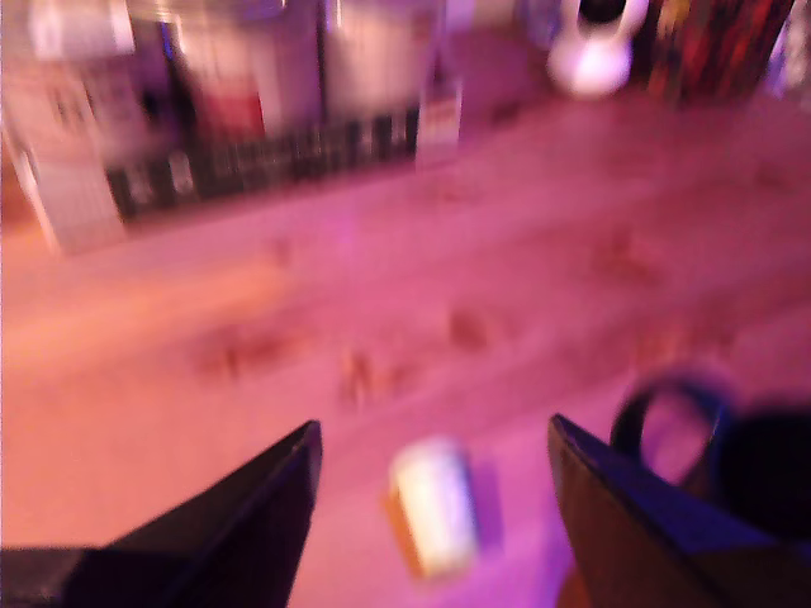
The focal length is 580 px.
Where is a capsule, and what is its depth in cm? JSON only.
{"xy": [434, 508], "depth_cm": 22.5}
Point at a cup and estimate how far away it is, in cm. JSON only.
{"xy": [767, 475], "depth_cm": 19.0}
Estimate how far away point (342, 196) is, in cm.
42.2
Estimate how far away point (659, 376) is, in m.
0.314
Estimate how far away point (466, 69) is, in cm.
58.7
